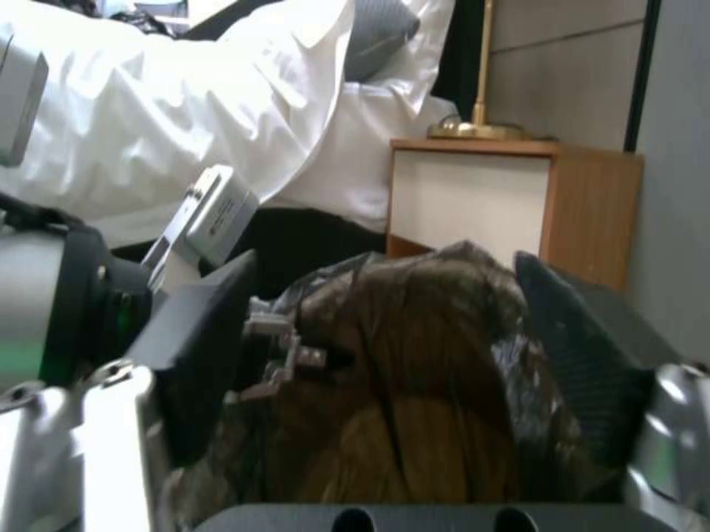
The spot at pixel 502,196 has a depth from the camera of 580 millimetres.
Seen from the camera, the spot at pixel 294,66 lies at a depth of 589 millimetres.
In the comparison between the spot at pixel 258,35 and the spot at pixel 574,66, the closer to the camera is the spot at pixel 258,35.
